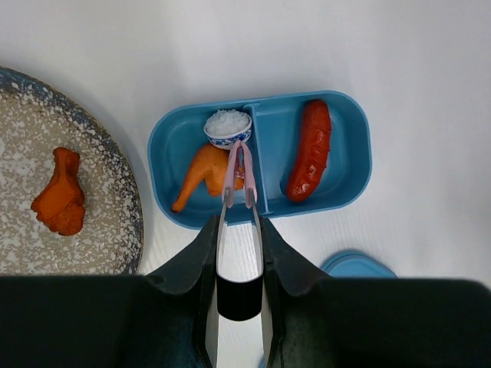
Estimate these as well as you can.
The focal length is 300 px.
Q1. Please say whether the red sausage is narrow enough for gripper fingers that open to 1 cm. Format: JSON
A1. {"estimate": false}

Q2. As the image shows it, is the plate @ (41, 120) left or right of the red sausage? Format: JSON
A2. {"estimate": "left"}

